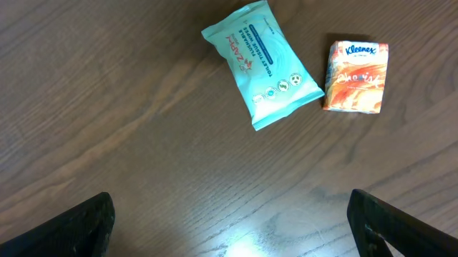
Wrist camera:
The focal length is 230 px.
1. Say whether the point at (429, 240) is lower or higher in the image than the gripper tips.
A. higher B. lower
B
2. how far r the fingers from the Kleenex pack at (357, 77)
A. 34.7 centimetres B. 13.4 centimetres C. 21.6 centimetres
C
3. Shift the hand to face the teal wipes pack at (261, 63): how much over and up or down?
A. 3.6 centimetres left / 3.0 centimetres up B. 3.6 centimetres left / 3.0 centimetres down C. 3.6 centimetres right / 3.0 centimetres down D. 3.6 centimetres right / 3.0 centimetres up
D
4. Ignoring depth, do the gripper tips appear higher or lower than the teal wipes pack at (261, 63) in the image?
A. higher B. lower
B
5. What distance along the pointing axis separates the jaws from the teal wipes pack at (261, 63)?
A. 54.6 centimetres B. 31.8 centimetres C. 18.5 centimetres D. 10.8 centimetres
C
